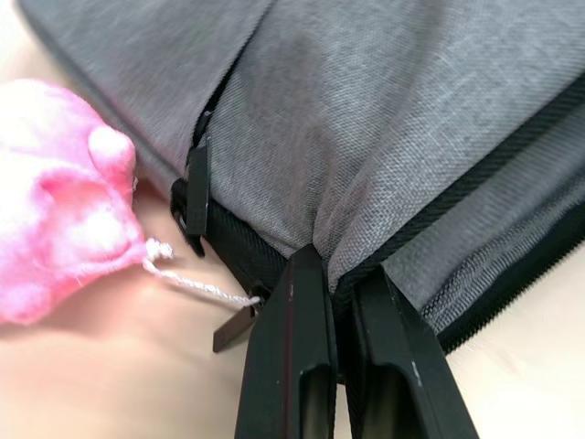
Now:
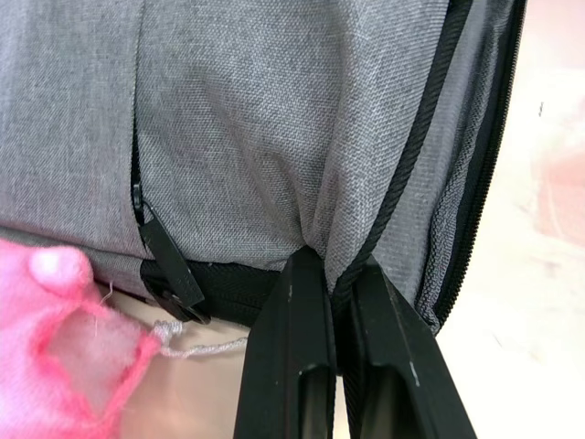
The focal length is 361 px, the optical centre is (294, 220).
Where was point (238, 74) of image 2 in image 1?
moved
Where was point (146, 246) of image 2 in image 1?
moved
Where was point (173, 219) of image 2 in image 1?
moved
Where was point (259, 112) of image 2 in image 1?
moved
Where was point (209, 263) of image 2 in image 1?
moved
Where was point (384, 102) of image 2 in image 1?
moved
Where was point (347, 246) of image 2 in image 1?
moved
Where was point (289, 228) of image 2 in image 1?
moved
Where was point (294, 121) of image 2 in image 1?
moved
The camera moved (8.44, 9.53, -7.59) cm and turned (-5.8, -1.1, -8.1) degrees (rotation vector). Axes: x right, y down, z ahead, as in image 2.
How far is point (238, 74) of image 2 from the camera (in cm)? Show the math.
In image 1: it moved, so can't triangulate
Estimated depth ≈ 8.6 cm
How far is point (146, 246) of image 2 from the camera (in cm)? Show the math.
In image 1: it moved, so can't triangulate
Estimated depth ≈ 11.1 cm
